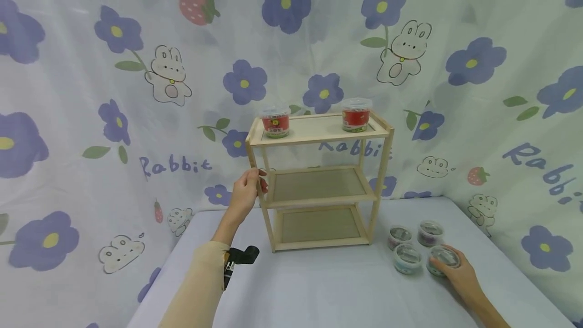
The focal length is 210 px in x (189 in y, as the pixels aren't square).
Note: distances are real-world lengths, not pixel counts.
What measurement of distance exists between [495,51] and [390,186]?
0.498 metres

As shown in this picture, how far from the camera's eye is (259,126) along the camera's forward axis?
1.680ft

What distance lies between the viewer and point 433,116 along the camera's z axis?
2.107 ft

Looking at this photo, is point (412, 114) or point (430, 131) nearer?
point (412, 114)

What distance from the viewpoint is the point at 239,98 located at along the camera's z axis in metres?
0.592

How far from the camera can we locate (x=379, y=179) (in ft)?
1.708

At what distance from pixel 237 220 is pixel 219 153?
15.01 inches

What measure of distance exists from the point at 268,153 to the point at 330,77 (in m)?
0.309

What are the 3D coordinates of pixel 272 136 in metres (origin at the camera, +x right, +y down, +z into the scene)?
(-0.062, -0.066, 0.460)

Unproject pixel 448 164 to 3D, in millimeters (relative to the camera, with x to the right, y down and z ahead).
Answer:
(490, 4, 704)

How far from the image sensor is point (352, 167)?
706 millimetres

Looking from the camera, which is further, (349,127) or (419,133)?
(419,133)

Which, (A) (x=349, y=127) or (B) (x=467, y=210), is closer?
(A) (x=349, y=127)

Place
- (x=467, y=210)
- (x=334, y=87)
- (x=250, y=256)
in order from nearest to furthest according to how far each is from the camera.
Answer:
(x=250, y=256), (x=334, y=87), (x=467, y=210)

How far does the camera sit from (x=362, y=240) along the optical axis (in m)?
0.663

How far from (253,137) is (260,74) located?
0.213 m

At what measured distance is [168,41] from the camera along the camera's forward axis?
1.663 ft

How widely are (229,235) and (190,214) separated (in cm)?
55.5

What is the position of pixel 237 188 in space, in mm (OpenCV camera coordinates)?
(-134, 58, 449)

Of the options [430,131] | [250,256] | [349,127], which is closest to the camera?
[250,256]

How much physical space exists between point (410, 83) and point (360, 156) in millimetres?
260

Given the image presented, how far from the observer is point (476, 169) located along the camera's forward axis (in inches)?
26.64

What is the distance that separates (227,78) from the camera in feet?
1.828
